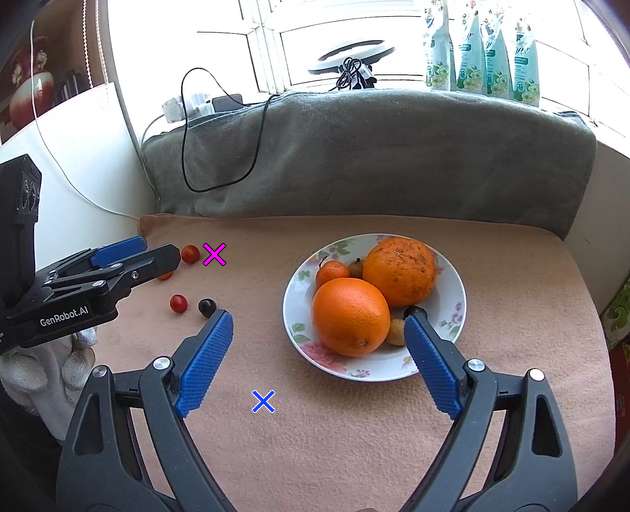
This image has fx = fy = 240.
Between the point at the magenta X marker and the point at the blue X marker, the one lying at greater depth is the point at the magenta X marker.
